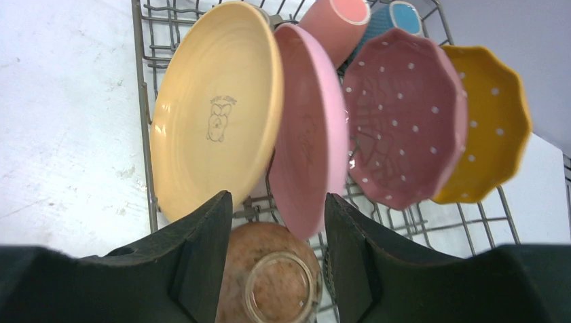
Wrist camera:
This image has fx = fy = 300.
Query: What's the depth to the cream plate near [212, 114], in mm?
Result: Somewhere near 281 mm.
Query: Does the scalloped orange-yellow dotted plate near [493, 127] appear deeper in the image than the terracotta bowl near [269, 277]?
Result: yes
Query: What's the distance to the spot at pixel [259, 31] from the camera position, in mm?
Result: Roughly 221 mm.
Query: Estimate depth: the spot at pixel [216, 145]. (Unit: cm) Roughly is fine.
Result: I'd estimate 27 cm.
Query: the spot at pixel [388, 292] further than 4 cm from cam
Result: yes
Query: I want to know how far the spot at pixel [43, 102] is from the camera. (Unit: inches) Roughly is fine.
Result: Roughly 12 in from the viewpoint.
